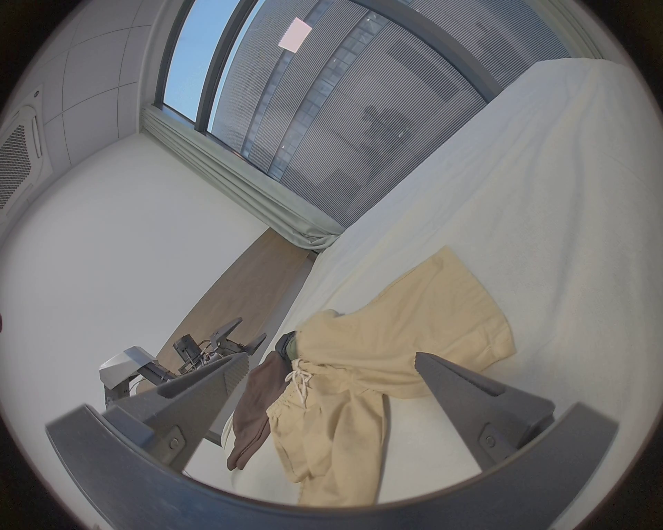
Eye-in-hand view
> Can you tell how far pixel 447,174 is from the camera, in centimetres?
45.9 cm
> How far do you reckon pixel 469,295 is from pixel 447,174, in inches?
17.4 in
